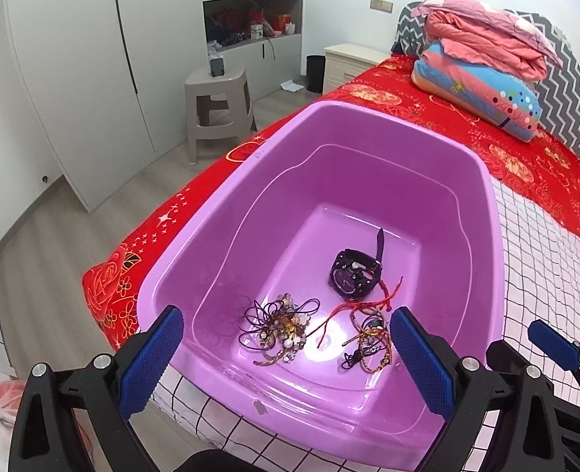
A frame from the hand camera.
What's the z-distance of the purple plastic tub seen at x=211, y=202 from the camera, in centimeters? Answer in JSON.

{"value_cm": 20.3}

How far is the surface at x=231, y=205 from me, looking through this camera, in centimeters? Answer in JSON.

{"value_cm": 22.0}

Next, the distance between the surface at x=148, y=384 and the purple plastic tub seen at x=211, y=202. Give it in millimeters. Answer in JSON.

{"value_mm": 155}

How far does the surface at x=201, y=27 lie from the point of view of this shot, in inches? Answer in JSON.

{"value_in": 41.0}

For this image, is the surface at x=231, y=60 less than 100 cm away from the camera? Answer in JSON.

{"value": false}

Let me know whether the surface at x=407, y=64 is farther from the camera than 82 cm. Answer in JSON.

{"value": true}

